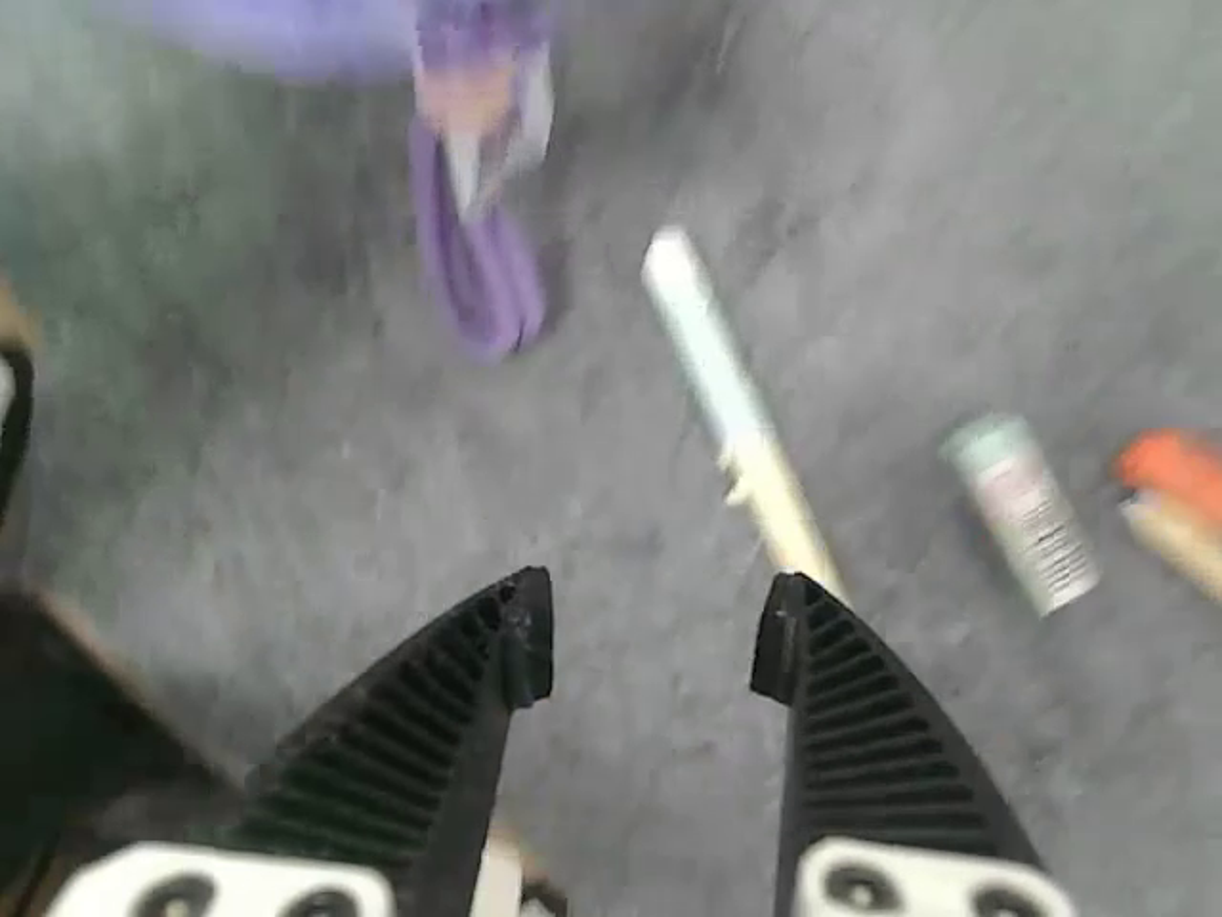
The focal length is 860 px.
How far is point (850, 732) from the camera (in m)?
0.095
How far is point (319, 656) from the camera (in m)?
0.256
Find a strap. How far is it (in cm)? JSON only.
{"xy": [478, 268], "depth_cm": 23.5}
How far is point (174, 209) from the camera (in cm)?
22.8
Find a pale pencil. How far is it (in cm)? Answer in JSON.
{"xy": [734, 409], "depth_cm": 24.5}
